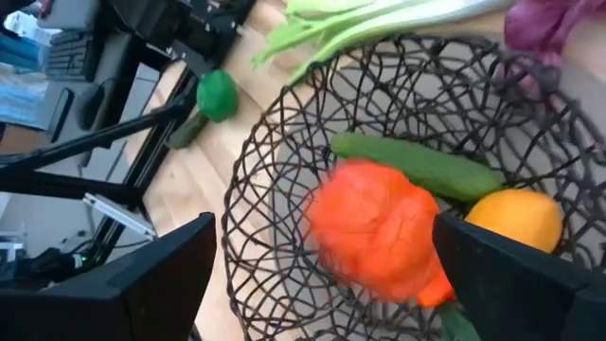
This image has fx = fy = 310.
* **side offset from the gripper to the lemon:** 0.136 m right.
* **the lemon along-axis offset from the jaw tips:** 0.091 m.
